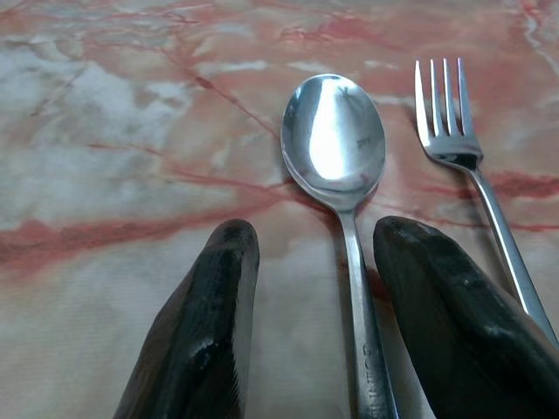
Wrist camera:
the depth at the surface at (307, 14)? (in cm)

approx. 18.8 cm

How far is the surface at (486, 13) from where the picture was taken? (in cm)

approx. 18.6 cm

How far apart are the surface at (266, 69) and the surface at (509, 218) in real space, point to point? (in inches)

approx. 4.5 in

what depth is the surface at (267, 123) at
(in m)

approx. 0.138 m

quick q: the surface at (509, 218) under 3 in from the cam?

no

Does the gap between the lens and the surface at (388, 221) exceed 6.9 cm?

yes

